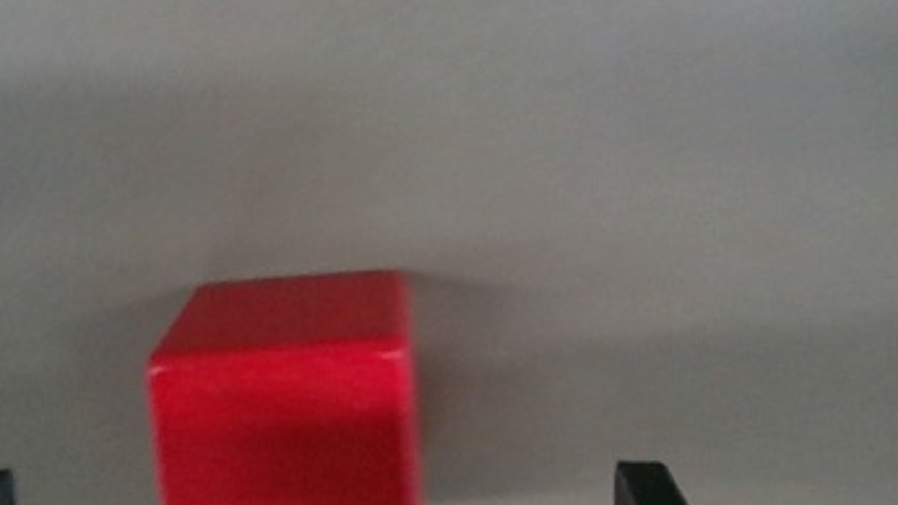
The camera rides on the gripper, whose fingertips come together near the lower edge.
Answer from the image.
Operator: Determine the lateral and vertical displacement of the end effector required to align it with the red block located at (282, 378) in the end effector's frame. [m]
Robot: 0.009 m to the left, 0.010 m up
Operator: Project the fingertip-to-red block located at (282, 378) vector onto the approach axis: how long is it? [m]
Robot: 0.022 m
